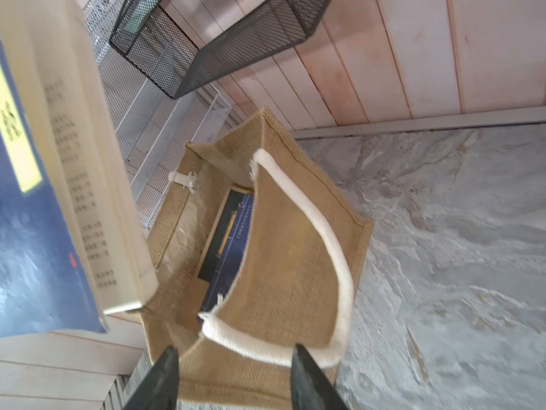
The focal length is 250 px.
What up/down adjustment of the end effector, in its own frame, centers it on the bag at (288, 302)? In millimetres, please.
Shift 104 mm down.
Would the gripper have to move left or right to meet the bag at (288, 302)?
Confirmed: right.
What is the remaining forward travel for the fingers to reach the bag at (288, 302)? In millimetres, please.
It's 137 mm.
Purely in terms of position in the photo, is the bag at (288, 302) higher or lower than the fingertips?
The bag at (288, 302) is higher in the photo.
